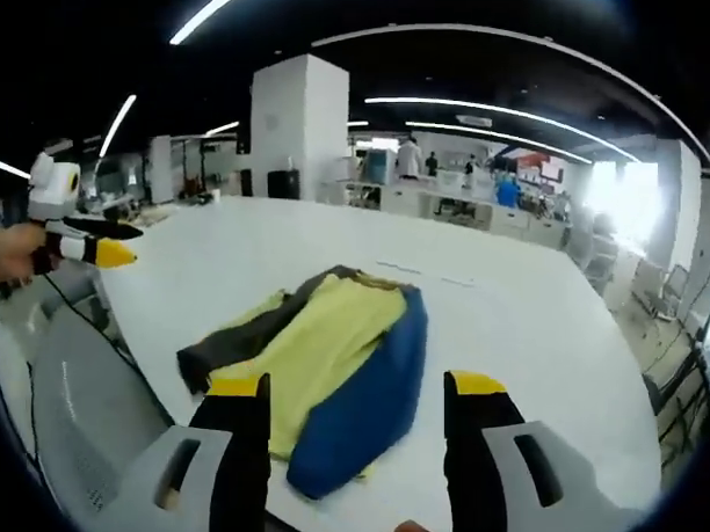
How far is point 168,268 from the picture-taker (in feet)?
1.844

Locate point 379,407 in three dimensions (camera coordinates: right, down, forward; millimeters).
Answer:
(29, 163, 249)

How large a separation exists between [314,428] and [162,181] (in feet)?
29.395

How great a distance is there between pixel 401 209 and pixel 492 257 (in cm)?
184.6

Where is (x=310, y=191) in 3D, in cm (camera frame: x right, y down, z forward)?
(-57.1, -95.1, 301.5)

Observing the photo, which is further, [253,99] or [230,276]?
[253,99]

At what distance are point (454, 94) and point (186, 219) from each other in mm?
4915

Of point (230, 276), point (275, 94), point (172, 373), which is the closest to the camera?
point (172, 373)

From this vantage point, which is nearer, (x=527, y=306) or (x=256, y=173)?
(x=527, y=306)

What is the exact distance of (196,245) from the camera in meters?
0.732

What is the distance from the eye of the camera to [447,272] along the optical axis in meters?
0.607

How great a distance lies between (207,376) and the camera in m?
0.239

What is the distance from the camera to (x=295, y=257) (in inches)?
25.90

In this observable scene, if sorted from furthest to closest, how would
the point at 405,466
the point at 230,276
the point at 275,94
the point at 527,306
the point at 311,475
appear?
the point at 275,94
the point at 230,276
the point at 527,306
the point at 405,466
the point at 311,475

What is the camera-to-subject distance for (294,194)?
2.857m

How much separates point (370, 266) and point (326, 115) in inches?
120.56

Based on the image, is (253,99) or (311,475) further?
(253,99)

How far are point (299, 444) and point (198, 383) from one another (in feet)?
0.490

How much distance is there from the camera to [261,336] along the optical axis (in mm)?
329

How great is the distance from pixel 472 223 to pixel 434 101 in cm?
264.2

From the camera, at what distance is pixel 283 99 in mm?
2591

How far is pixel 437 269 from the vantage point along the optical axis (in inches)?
24.49

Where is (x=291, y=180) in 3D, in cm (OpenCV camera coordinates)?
(-75.6, -102.8, 275.1)
